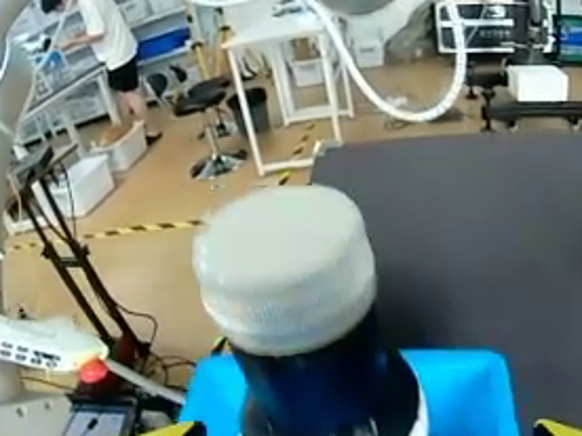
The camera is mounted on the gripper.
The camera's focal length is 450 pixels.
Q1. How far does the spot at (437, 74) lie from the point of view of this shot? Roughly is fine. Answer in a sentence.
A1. I'd say 11 feet.

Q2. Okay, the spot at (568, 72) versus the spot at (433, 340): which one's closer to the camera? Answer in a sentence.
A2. The nearer one is the spot at (433, 340).

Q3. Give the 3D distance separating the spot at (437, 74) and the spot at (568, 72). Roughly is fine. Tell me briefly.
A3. Around 4 feet.

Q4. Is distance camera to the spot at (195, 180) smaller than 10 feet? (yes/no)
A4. Yes.

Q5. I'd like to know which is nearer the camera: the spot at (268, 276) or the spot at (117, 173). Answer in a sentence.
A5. The spot at (268, 276) is closest.

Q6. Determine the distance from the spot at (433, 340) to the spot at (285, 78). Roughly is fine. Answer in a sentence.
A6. I get 9 feet.

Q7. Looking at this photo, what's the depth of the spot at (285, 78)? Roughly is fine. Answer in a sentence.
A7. It's about 9 feet away.

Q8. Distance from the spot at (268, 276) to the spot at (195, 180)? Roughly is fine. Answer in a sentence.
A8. I'd say 8 feet.

